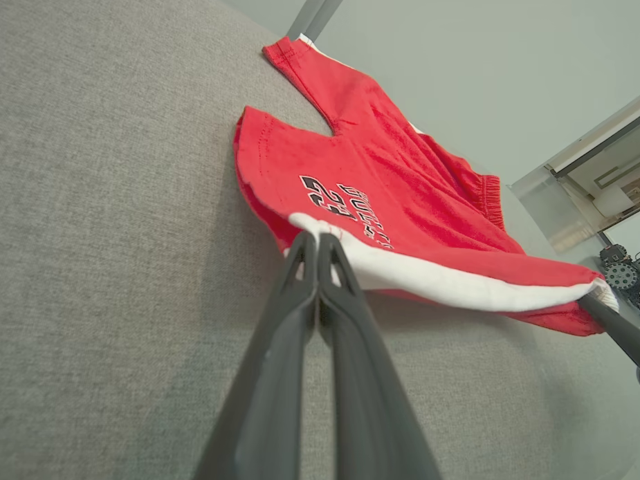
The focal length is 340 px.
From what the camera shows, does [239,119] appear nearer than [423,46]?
Yes

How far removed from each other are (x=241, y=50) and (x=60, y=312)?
237 millimetres

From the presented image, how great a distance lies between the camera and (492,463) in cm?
21.2

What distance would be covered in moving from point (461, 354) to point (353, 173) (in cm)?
14.4

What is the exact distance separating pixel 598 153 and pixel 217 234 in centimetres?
497.8

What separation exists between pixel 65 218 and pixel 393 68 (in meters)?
0.783

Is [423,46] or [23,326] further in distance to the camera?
[423,46]

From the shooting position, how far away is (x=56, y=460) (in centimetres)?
9.2

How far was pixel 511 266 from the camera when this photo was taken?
232 millimetres

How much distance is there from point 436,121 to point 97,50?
0.883 metres

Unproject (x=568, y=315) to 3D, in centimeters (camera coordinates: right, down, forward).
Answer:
(19.7, 5.9, 27.1)

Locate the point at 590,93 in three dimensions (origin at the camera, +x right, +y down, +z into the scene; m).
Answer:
(0.753, -0.409, 0.919)

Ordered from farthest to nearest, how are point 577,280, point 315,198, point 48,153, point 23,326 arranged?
point 577,280 → point 315,198 → point 48,153 → point 23,326

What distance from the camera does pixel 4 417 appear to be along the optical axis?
0.088 m

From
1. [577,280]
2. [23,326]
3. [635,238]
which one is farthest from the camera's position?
[635,238]

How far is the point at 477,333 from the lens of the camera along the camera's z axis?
0.255 meters

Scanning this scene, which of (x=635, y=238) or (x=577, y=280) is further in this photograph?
(x=635, y=238)

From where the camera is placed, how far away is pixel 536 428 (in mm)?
259

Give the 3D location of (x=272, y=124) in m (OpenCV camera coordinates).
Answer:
(-0.030, -0.074, 0.210)

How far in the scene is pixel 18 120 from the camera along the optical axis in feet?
0.403

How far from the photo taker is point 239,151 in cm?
17.6

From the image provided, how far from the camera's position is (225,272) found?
149 mm

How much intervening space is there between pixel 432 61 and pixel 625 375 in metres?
0.677
